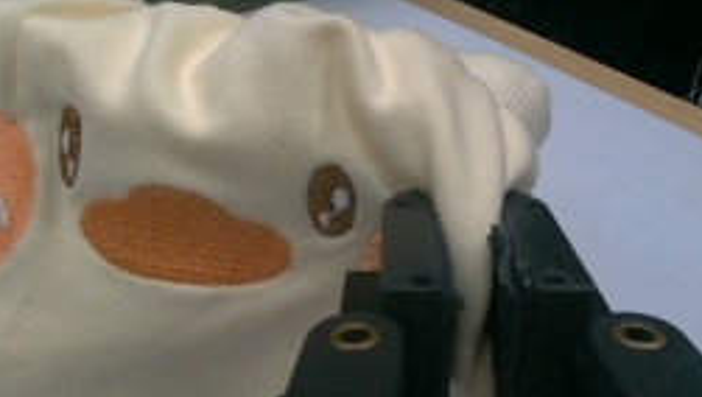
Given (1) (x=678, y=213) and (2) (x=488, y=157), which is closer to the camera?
(2) (x=488, y=157)

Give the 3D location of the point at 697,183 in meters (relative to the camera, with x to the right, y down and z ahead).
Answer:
(0.203, -0.009, 0.338)

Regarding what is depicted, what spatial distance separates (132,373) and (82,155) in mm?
46

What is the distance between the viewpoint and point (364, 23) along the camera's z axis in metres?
0.458

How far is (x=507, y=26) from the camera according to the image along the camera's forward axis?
54.9 cm

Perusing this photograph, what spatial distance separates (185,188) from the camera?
0.110 m

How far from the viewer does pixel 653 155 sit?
14.04 inches

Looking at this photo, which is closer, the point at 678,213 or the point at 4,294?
the point at 4,294

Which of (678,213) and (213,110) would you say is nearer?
(213,110)

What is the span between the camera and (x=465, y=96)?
107 mm

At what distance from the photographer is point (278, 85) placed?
0.332 feet

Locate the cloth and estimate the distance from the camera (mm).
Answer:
(163, 143), 104 mm

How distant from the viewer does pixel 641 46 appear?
1667mm

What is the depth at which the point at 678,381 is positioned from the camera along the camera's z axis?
0.057 meters

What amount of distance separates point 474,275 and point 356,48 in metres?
0.042

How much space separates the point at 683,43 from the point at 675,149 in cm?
144.5

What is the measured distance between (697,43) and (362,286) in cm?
177.4

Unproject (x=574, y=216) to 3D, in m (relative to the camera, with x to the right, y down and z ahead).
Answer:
(0.114, 0.009, 0.299)
